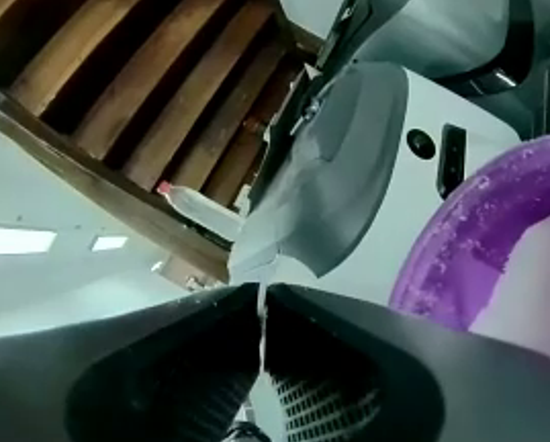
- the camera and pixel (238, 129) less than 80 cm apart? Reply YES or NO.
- NO
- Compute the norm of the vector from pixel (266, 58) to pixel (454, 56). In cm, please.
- 111.6 cm
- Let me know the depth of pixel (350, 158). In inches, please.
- 16.2 in
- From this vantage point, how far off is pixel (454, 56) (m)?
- 0.685 m
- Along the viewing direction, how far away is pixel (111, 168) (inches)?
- 41.2 in
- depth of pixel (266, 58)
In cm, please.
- 153.9 cm
